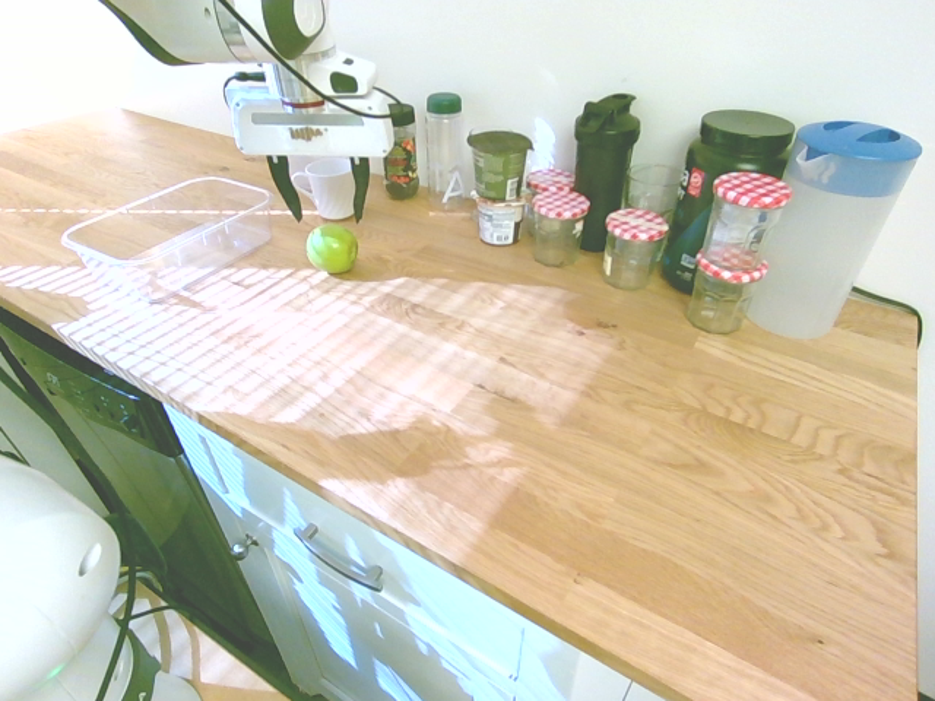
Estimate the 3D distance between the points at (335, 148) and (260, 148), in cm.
9.8
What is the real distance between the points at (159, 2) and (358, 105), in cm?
21.9
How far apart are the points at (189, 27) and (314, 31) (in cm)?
11.7
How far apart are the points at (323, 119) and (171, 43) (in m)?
0.18
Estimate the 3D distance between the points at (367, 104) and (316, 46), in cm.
8.0
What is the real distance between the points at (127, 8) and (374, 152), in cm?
28.6
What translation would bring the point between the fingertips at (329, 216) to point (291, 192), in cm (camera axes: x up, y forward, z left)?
2.6, -3.1, 4.4
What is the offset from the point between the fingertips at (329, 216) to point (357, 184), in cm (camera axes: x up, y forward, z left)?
3.2, -4.6, -4.8
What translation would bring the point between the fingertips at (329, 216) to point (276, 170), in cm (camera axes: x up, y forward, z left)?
5.0, -4.9, 5.8
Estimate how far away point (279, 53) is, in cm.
56.2
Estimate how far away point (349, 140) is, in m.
0.71
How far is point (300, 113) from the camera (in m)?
0.70
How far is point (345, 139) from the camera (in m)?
0.71
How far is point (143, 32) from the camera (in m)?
0.55
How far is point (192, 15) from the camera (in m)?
0.54
